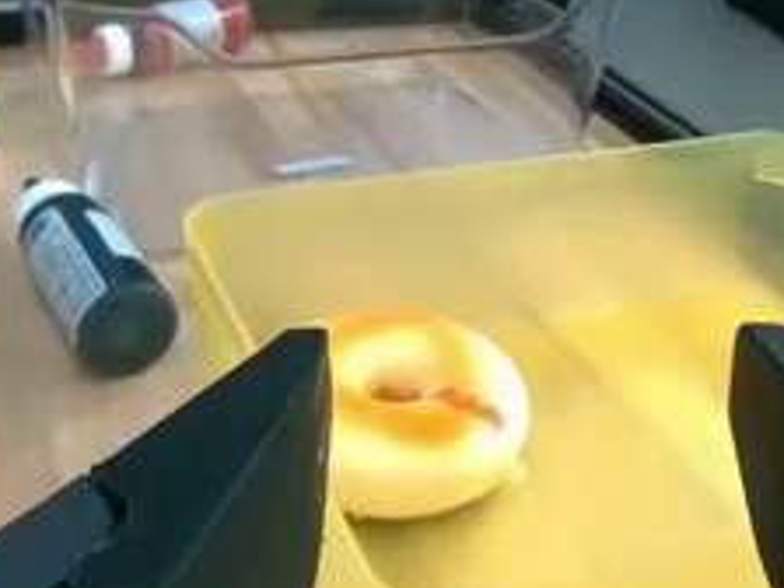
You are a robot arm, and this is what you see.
Query: Would shifting the donut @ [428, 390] a little to the left in the picture bring it closer to the small dark bottle @ [110, 302] there?
Result: yes
Query: If you swept your gaze across the photo from one side edge to the other, which edge, left or right, should you start from to reach the small dark bottle @ [110, 302] as late as possible?
Result: right
